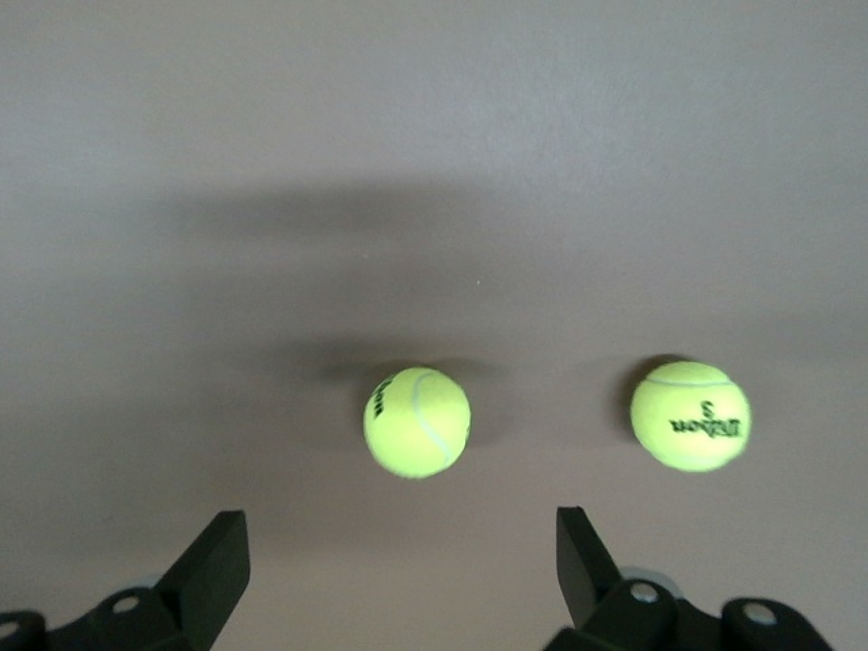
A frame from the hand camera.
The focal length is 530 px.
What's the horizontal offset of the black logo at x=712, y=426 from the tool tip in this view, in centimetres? Measured left/right from the fingertips, the black logo at x=712, y=426 sits 17.1 cm to the right.
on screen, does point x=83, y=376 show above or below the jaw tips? In the picture, point x=83, y=376 is above the jaw tips.
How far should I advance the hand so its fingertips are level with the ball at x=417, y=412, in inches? The approach depth from the fingertips to the ball at x=417, y=412 is about 5.6 in.
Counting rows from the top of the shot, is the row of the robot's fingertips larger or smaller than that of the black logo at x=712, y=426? The row number is larger for the robot's fingertips.
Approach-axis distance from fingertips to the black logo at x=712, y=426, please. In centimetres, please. Depth-wise, along the approach, the black logo at x=712, y=426 lies in front of the fingers by 13.4 cm.
